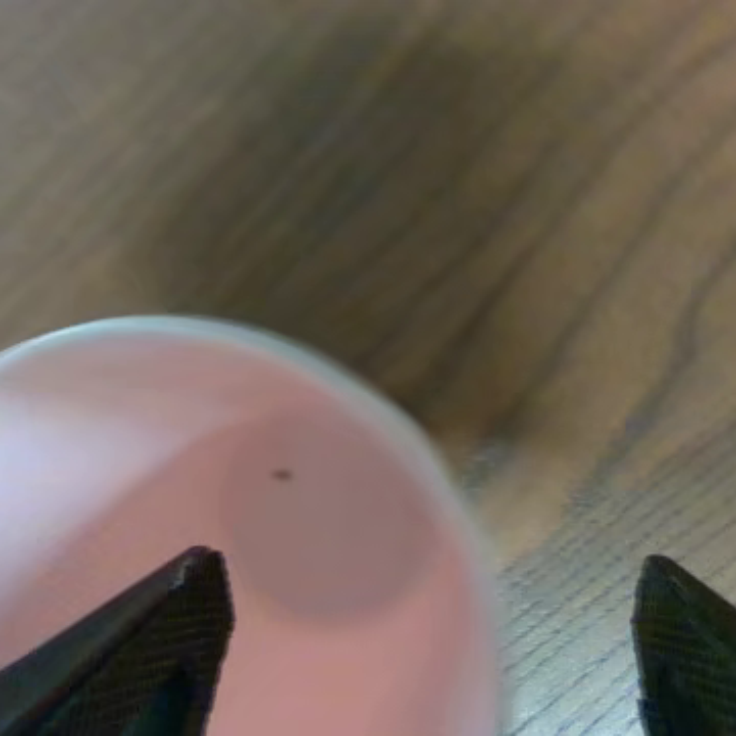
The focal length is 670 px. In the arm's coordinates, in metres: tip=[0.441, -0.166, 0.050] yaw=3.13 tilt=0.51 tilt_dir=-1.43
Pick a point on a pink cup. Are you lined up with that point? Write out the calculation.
Pink cup: at (328, 503)
Going straight down, the gripper lands at: (445, 536)
Gap right in the picture ≈ -0.027 m
Gap up in the picture ≈ 0.007 m
Picture right, in the arm's axes = (cos(yaw), sin(yaw)) = (cos(3.13), sin(3.13)) = (-1.000, 0.012)
Picture up, in the arm's axes = (-sin(yaw), cos(yaw)) = (-0.012, -1.000)
Move = gap right × picture right + gap up × picture up = -0.027 × (-1.000, 0.012) + 0.007 × (-0.012, -1.000) = (0.027, -0.007) m
New position = tip + move = (0.441, -0.166) + (0.027, -0.007) = (0.468, -0.173) m
Length of the move = √(0.027² + (-0.007)²) = 0.028 m
Lined up (within 0.02 m)? 0.028 ≥ 0.02, so no
